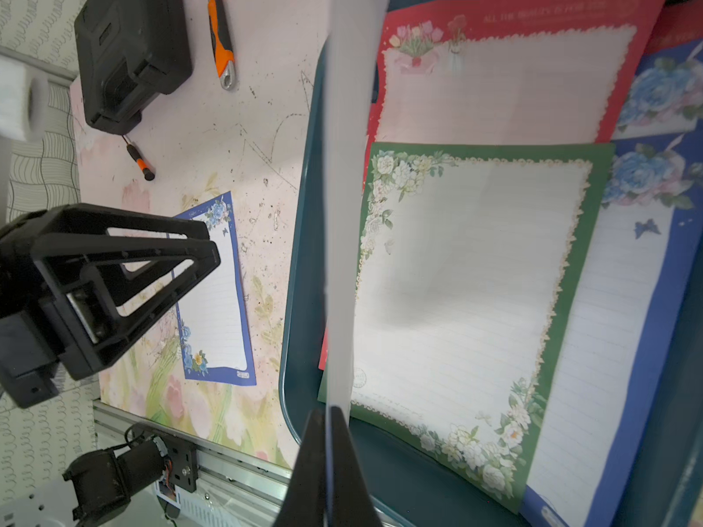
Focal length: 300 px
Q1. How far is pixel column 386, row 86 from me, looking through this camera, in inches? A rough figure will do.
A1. Roughly 10 inches from the viewpoint.

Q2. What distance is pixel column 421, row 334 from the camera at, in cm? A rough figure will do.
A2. Approximately 27 centimetres.

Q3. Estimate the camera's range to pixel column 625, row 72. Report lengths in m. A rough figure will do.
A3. It's about 0.20 metres away.

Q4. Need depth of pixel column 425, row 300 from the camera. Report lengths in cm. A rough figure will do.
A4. The depth is 27 centimetres.

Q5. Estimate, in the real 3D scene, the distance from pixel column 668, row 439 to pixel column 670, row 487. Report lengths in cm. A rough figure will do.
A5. I get 2 centimetres.

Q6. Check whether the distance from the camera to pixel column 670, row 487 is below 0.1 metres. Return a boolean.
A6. False

